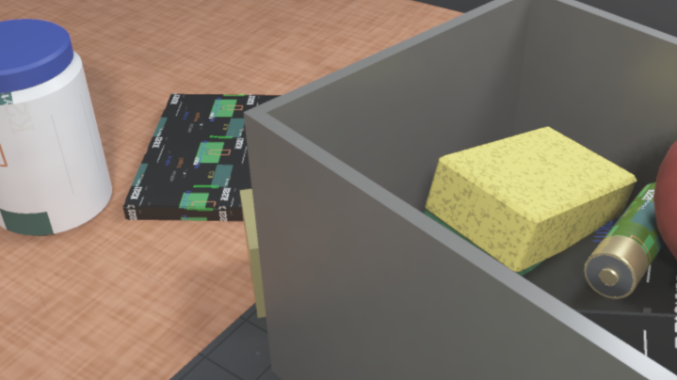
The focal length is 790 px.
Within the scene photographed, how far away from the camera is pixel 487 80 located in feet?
1.47

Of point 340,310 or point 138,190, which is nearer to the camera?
point 340,310

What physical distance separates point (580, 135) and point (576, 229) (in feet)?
0.36

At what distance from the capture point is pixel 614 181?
1.226 ft

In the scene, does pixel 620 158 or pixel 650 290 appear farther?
pixel 620 158

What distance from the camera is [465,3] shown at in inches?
33.54

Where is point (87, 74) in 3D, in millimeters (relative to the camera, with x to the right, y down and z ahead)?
(-228, -105, 722)

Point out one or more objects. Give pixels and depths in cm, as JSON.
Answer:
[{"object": "jar", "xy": [29, 125], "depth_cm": 48.7}, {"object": "battery", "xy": [626, 249], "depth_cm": 31.0}, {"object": "sponge", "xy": [526, 196], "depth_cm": 34.4}]

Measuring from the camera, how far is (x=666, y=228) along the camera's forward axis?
0.31 m

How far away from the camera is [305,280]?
0.36 meters

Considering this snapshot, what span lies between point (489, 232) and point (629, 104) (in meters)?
0.13

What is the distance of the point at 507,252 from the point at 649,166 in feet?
0.44

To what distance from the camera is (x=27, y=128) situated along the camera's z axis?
19.19 inches

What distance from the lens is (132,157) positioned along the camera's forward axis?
2.023ft

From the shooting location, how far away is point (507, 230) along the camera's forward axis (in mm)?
340

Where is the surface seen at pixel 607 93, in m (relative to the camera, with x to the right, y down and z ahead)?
(0.147, -0.053, 0.427)

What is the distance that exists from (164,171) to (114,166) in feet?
0.17
